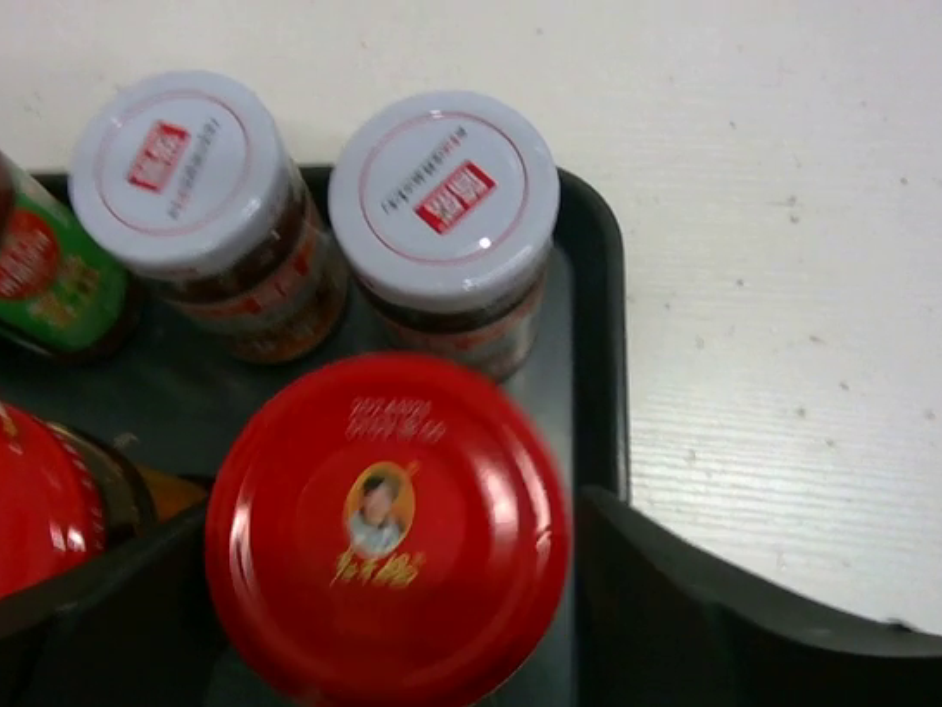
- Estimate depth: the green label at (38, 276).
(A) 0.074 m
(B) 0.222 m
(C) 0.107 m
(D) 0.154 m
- B
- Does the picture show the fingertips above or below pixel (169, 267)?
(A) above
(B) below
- B
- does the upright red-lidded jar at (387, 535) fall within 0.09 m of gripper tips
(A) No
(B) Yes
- B
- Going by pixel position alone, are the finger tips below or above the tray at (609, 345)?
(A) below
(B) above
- A
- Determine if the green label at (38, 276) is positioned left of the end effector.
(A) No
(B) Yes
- B
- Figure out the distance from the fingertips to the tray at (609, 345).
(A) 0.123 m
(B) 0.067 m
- A
